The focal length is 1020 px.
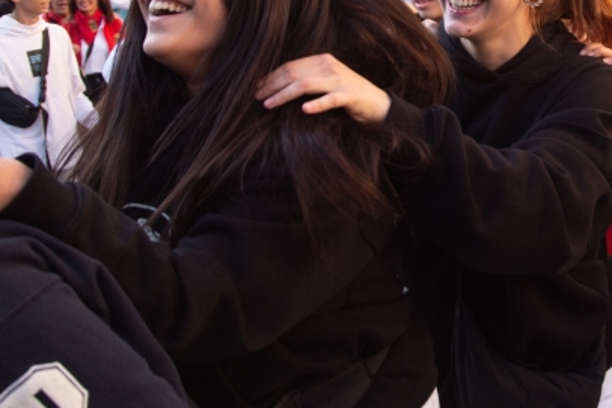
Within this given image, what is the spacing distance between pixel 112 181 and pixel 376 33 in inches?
22.5

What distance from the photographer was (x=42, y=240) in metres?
1.21

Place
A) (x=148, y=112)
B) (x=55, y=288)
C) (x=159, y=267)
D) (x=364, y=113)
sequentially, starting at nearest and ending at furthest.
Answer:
(x=55, y=288), (x=159, y=267), (x=364, y=113), (x=148, y=112)

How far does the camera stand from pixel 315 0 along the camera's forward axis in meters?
1.83

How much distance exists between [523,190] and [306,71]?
1.43 feet

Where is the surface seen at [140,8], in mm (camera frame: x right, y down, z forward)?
(-334, -396, 2038)

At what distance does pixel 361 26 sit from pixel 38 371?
3.33 ft

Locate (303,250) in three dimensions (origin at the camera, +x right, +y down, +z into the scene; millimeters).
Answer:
(-4, 73, 1592)

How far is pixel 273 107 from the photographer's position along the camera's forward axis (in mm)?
1675

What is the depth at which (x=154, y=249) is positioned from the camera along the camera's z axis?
56.9 inches

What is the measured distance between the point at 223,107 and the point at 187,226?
0.21 m

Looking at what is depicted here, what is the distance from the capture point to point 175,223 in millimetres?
1679

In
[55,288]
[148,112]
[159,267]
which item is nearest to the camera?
[55,288]

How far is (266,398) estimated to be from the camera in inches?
67.0

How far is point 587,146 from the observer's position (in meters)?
2.02

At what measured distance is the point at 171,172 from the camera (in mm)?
1847

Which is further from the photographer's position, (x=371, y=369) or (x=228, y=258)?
(x=371, y=369)

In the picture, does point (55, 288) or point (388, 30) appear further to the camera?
point (388, 30)

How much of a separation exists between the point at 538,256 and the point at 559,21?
2.66 feet

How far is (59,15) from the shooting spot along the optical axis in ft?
27.5

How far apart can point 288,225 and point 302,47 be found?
0.40 m

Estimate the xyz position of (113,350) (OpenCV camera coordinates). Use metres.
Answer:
(-0.21, 0.16, 1.13)
